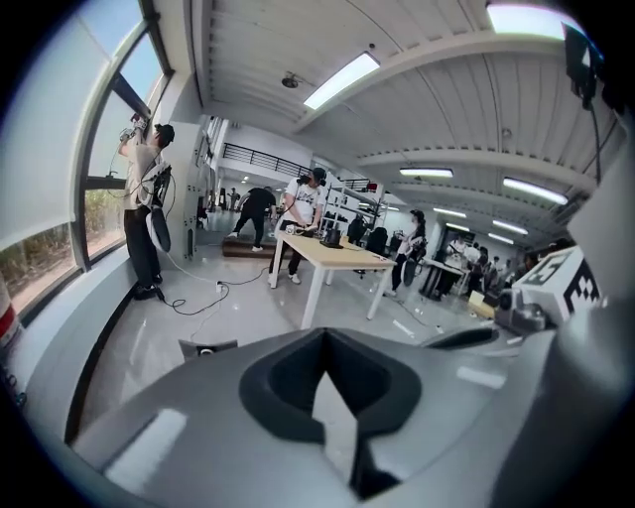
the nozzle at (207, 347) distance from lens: 0.48 m
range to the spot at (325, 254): 1.12 m
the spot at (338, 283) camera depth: 2.49 m
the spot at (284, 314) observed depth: 1.41 m
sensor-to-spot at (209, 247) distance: 2.50 m
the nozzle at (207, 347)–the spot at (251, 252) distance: 2.33 m
